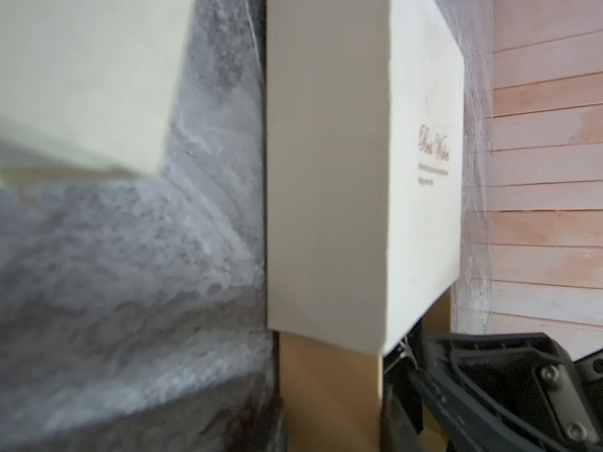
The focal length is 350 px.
Do you know how far the fingertips are from the cream sleeve located at 329,134? 0.068 metres
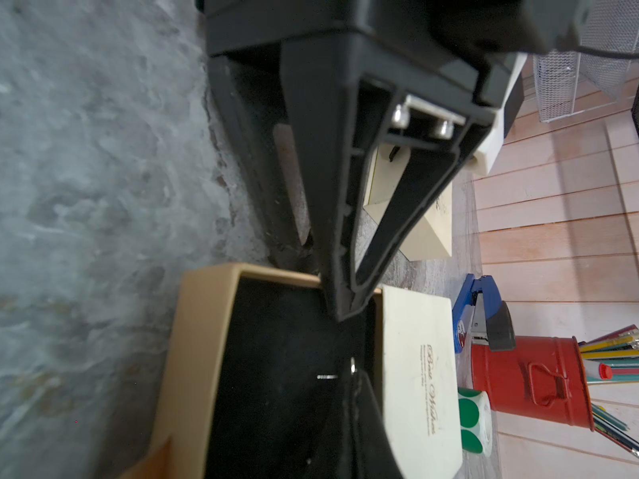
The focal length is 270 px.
Do you know how far the fingertips are from the earring located at 351,365? 0.008 metres
